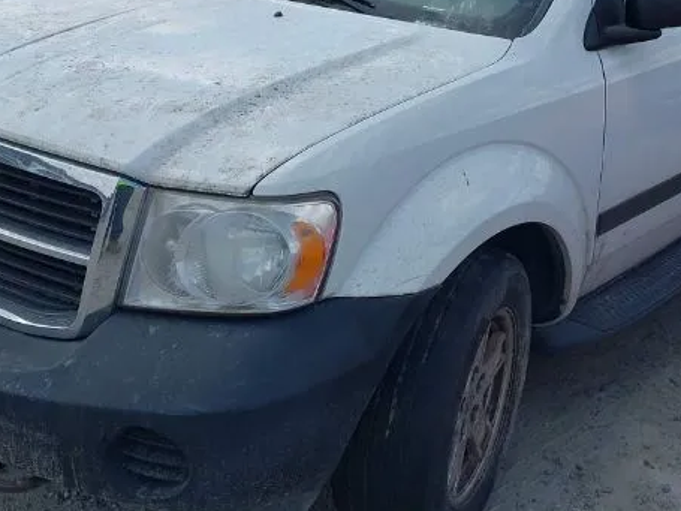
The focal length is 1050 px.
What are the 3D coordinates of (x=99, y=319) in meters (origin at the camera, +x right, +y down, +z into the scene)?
(-0.52, 0.14, 2.29)

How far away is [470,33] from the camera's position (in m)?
2.89

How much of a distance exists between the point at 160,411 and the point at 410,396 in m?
0.67

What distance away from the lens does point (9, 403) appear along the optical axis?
225cm

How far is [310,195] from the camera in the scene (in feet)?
7.32

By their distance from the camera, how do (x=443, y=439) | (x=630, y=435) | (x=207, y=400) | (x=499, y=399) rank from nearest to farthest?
(x=207, y=400), (x=443, y=439), (x=499, y=399), (x=630, y=435)

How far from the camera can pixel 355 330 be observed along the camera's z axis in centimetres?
229

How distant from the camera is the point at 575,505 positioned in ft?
10.5

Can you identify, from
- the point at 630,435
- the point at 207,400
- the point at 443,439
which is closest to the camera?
the point at 207,400

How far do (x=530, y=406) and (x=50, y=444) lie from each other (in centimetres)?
200

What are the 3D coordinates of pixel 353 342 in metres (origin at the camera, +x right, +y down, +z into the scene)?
(0.03, 0.18, 2.28)

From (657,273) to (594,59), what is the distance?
108cm

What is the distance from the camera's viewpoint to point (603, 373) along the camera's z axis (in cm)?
409

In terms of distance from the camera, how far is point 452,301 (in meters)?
2.63

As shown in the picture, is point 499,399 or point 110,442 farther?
point 499,399

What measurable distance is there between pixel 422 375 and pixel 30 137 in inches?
41.8

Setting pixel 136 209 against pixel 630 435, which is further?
pixel 630 435

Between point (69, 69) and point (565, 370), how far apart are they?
2.31m

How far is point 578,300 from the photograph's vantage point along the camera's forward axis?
344 centimetres

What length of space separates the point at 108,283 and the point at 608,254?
178 cm

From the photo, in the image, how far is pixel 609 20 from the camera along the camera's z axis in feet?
10.2

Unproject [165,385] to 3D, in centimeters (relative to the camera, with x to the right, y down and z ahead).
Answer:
(-35, 26, 216)
